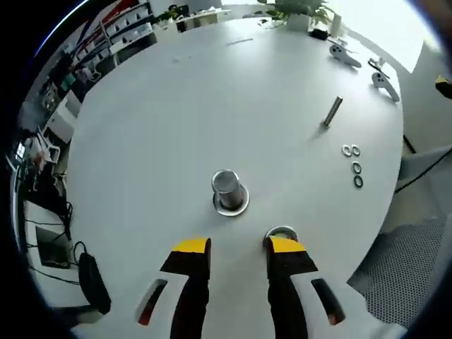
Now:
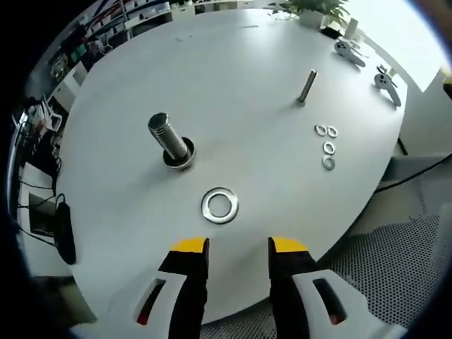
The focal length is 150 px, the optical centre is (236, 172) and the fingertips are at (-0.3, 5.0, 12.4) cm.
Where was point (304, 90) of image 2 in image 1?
[330, 114]
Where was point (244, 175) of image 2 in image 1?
[293, 207]
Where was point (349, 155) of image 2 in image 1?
[371, 168]
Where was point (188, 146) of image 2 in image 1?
[240, 191]
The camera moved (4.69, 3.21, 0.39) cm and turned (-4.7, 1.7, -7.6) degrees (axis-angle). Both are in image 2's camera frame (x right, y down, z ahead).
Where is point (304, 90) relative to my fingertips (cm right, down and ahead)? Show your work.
Match in image 1: (330, 114)
Lens distortion: too large to triangulate
Depth by eye ~ 16.4 cm
Right of the camera ~ 9.1 cm
Down from the camera ~ -10.9 cm
Offset = (right, down, depth) - fingertips = (9.1, -10.9, 16.4) - (-0.3, 5.0, 12.4) = (9.4, -15.9, 4.0) cm
Between the fingers? no
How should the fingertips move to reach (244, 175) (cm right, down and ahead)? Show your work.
Match in image 1: (293, 207)
Lens distortion: too large to triangulate
Depth by eye ~ 15.2 cm
Right of the camera = (x - centre x) * depth / focal length = (244 - 236) * 15.2 / 150 = 0.8 cm
Down from the camera = (y - centre y) * depth / focal length = (175 - 172) * 15.2 / 150 = 0.3 cm
Offset = (right, down, depth) - fingertips = (0.8, 0.3, 15.2) - (-0.3, 5.0, 12.4) = (1.1, -4.7, 2.8) cm
Between the fingers? no
